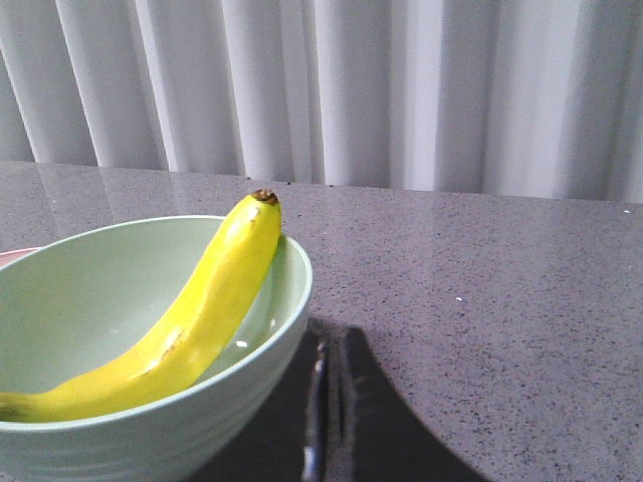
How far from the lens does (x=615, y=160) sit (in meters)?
0.582

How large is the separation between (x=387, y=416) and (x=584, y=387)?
0.957 feet

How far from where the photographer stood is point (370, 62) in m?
0.615

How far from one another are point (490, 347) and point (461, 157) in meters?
0.331

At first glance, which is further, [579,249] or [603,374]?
[579,249]

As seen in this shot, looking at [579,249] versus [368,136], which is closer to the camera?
[579,249]

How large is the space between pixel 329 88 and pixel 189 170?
0.268 metres

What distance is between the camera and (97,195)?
2.266 feet

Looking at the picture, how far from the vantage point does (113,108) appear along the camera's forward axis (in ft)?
2.486

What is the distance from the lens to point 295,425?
75mm

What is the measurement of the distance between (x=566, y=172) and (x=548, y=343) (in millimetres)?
303

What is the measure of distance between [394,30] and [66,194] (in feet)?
1.636

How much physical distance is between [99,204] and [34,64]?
0.929ft

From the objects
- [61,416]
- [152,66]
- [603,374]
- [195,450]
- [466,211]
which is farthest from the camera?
[152,66]

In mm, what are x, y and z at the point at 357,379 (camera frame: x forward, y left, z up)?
(88, -6, -26)

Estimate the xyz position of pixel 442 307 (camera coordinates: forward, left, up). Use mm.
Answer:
(400, -95, -63)

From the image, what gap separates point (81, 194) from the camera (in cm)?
69.9

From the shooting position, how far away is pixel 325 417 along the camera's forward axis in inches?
3.49

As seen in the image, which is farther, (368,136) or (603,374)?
(368,136)

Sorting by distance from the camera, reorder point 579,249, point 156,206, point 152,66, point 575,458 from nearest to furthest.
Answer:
point 575,458, point 579,249, point 156,206, point 152,66

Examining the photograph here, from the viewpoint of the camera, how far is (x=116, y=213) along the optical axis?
2.047 ft

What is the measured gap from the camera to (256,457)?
6.7 centimetres

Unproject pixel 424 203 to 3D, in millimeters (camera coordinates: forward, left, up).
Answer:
(604, -122, 33)
